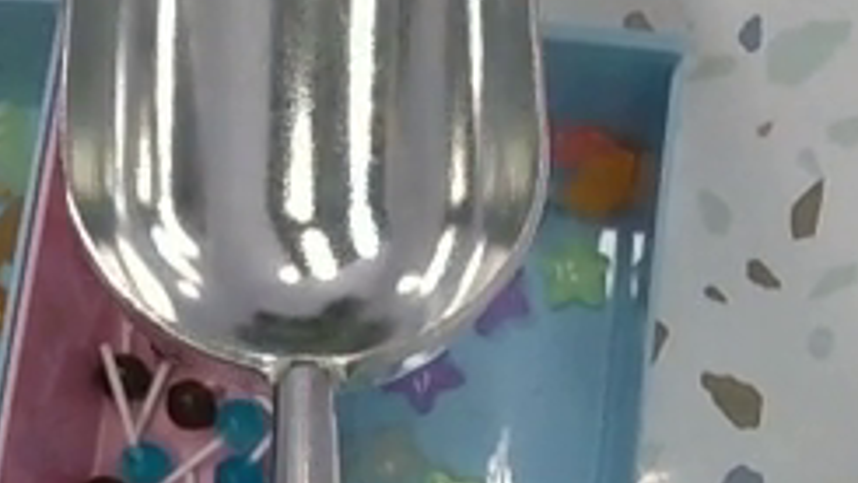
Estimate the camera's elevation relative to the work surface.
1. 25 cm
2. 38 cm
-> 2
